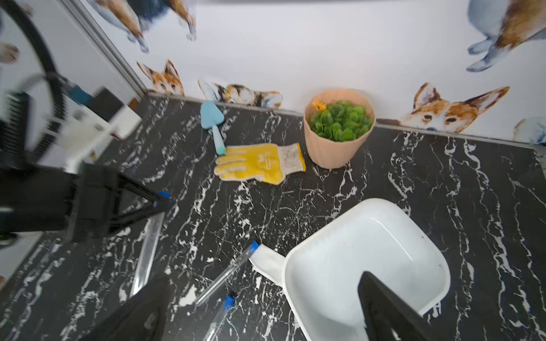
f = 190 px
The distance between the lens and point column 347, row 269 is 367 millimetres.
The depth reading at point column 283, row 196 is 454 millimetres.
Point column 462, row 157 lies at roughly 435 millimetres from the camera.
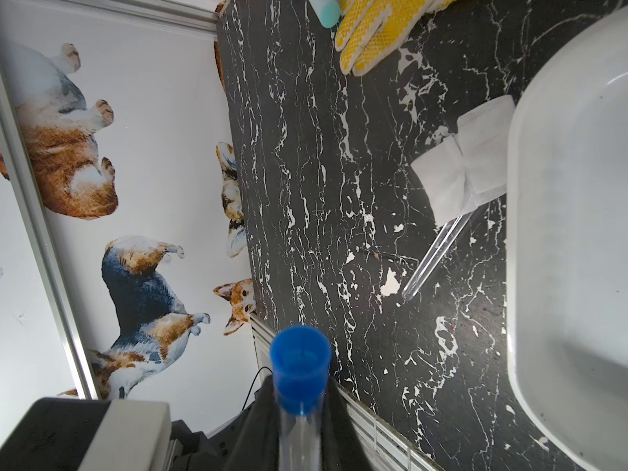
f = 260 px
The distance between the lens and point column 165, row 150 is 607 millimetres.
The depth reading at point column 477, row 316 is 276 millimetres.
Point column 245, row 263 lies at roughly 766 millimetres from the camera.
